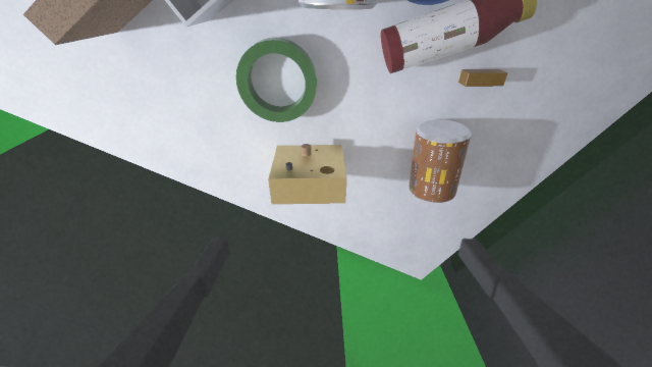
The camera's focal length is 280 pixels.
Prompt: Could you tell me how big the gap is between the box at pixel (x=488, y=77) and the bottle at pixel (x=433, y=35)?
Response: 0.033 metres

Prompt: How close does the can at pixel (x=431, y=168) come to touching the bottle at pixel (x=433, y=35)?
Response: 0.088 metres

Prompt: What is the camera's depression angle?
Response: 56°

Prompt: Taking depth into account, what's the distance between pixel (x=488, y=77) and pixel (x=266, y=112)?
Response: 0.306 metres

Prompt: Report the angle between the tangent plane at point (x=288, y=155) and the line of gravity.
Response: 0°

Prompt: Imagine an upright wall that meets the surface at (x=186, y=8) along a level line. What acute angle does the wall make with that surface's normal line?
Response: 90°

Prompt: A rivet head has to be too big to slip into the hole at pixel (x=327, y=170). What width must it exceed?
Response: 0.021 metres

